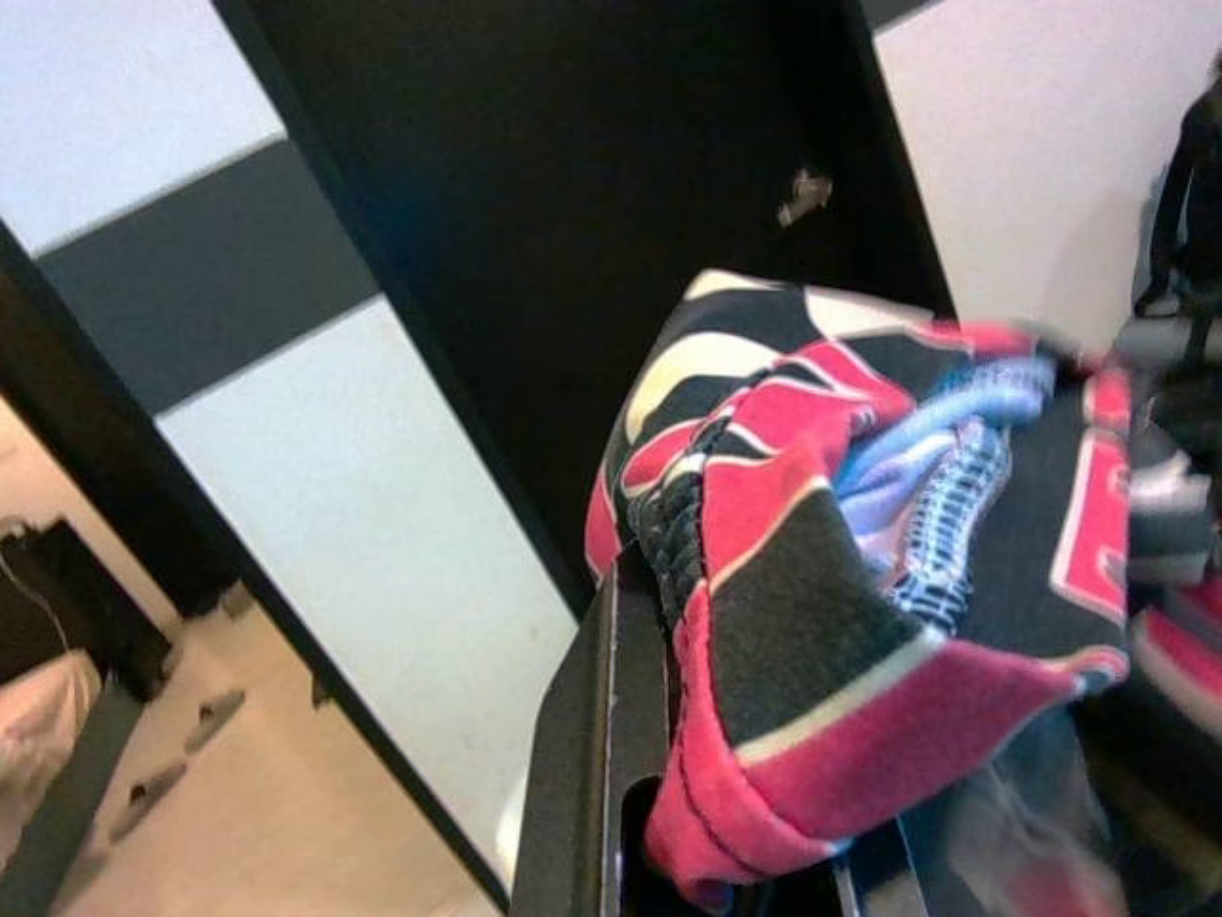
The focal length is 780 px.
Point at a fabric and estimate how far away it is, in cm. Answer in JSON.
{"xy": [833, 707], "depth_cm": 5.9}
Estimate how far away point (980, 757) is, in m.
0.059
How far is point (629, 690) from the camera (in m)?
0.070
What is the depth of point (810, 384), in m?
0.086
